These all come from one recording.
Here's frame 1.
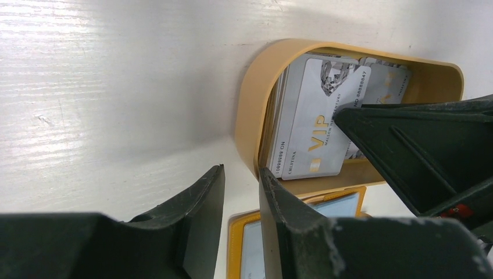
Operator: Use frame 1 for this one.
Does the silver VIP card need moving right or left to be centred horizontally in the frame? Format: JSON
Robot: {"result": "left"}
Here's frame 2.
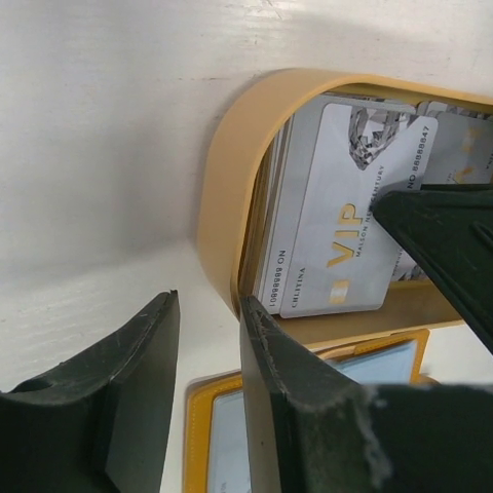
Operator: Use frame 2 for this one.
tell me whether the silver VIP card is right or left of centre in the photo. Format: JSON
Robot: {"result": "right"}
